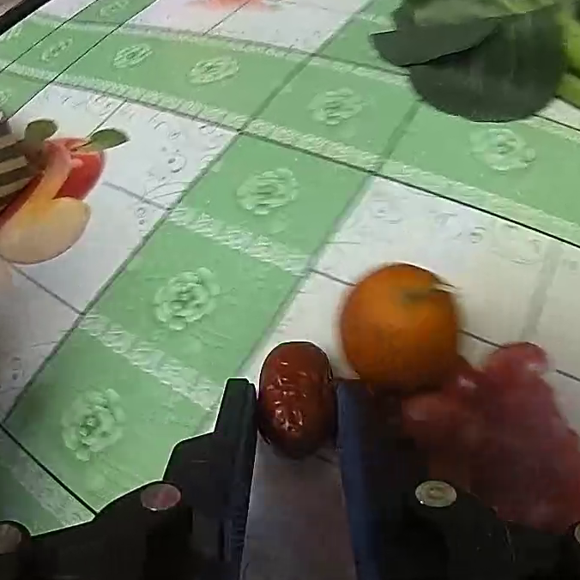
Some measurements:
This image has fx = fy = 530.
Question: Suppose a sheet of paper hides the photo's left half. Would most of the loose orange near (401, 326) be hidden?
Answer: No.

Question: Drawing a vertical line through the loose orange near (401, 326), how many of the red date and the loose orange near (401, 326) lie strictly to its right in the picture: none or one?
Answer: None.

